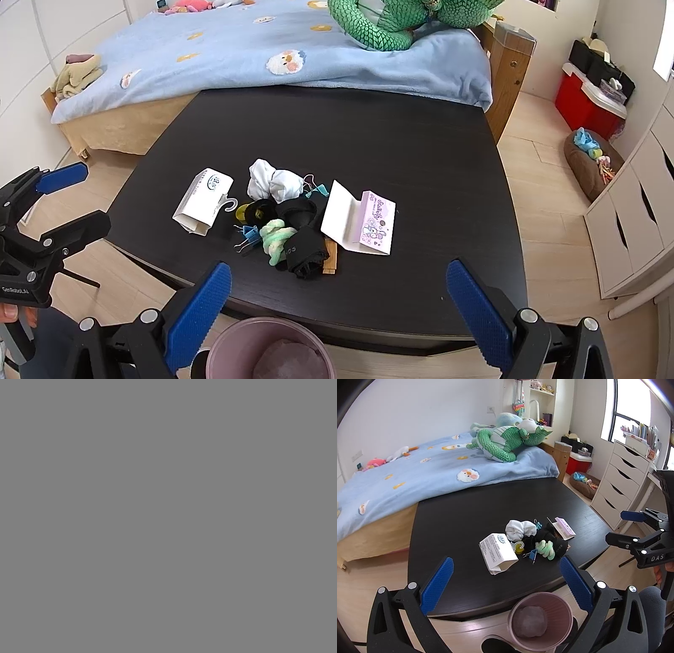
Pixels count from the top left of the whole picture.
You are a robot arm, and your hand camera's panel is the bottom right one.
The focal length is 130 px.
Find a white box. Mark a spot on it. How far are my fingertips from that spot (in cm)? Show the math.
Where the fingertips would meet: at (506, 555), depth ~ 13.1 cm
White box: at (498, 550), depth ~ 22.3 cm
Ahead = object depth - fingertip depth = 22.3 - 13.1 = 9.2 cm
Right of the fingertips ~ -1.5 cm
Down from the fingertips ~ 1.7 cm
Total distance = sqrt(ahead**2 + right**2 + down**2) = sqrt(9.2**2 + (-1.5)**2 + 1.7**2) = 9.5 cm
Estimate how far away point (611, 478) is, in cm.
75.2
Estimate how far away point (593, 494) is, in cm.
107.1
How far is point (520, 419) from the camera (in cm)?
59.6
